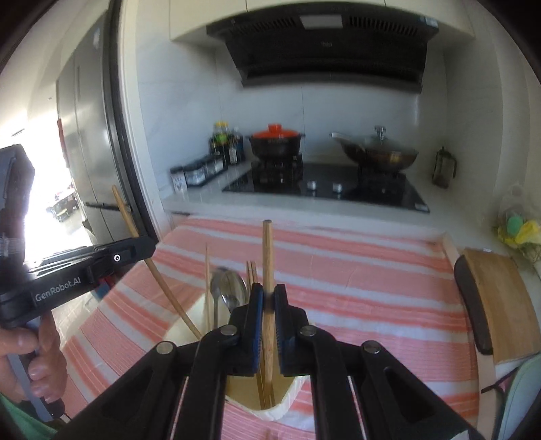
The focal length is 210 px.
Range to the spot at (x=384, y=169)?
approximately 61.6 centimetres
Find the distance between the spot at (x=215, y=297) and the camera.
approximately 25.7 centimetres
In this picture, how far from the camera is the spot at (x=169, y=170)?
approximately 79.4 centimetres
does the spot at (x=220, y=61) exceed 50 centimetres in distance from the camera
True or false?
true
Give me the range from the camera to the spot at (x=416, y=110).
approximately 69.3 centimetres
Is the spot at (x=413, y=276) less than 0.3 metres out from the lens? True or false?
false
